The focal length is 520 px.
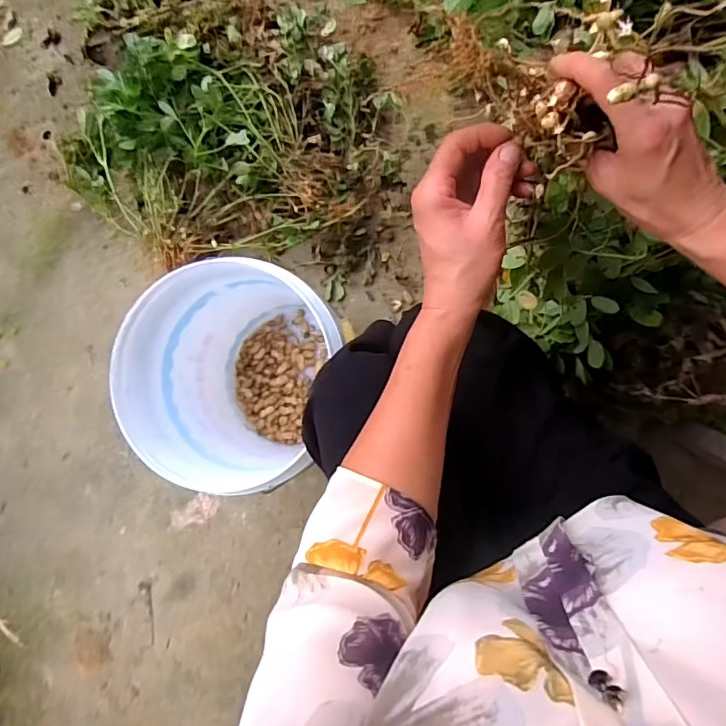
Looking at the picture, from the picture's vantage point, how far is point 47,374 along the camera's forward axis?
43.97 inches

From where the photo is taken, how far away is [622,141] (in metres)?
0.331

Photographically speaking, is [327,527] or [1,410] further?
[1,410]

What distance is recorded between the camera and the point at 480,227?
353 millimetres

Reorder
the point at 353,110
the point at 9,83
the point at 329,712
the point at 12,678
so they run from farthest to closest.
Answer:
1. the point at 9,83
2. the point at 12,678
3. the point at 353,110
4. the point at 329,712

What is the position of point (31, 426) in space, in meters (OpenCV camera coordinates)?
(-0.683, 0.131, 1.117)

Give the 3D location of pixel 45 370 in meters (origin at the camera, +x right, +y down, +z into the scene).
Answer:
(-0.658, 0.014, 1.123)

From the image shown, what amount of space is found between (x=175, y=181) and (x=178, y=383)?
449 millimetres

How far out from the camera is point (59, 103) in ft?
3.906

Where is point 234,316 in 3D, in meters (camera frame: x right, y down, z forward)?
(-0.245, -0.090, 1.007)

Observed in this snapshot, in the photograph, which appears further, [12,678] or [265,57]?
[12,678]

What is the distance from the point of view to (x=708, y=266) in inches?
13.93

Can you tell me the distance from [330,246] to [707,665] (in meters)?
0.883

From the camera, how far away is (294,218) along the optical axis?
1003mm

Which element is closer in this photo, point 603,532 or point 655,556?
point 655,556

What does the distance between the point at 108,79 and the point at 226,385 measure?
64.2cm

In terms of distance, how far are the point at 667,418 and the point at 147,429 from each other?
0.779 m

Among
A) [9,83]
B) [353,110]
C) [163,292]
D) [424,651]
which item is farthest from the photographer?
[9,83]

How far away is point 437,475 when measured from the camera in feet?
1.295

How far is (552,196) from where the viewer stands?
21.00 inches

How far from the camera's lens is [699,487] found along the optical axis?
0.895m

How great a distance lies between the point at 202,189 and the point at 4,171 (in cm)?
51.1

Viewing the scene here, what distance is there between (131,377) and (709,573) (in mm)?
681
